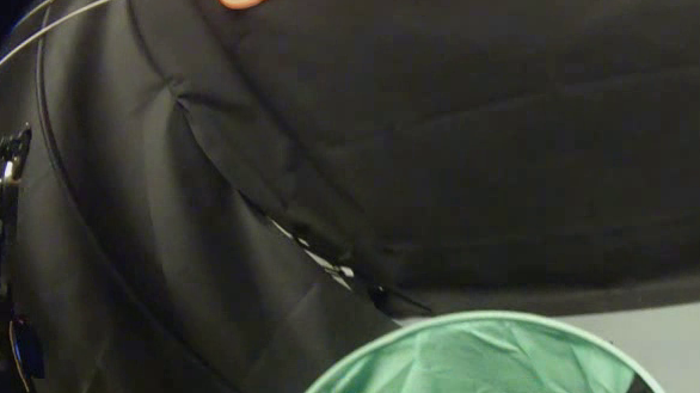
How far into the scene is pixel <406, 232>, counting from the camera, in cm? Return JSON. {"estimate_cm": 94.6}
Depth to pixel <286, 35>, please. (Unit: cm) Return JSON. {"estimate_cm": 75.4}
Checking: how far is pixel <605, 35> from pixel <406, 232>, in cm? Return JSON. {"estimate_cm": 67.6}
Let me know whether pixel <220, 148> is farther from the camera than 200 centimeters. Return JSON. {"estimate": false}
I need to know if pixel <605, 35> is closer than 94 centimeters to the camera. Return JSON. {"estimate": true}
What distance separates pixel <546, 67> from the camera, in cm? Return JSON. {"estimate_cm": 58.2}
